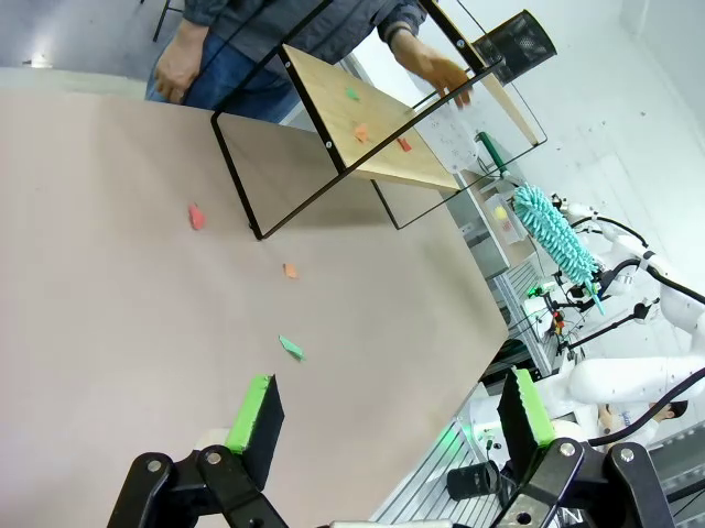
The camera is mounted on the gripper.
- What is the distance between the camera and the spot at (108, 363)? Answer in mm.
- It's roughly 290 millimetres from the lens.
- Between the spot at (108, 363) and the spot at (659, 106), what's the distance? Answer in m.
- Estimated: 4.110 metres.
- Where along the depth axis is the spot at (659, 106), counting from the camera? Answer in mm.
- Looks like 2631 millimetres.
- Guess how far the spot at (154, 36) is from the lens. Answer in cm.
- I'd estimate 160.6 centimetres.
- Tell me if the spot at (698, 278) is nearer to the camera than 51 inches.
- no
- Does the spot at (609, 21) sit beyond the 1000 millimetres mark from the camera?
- yes
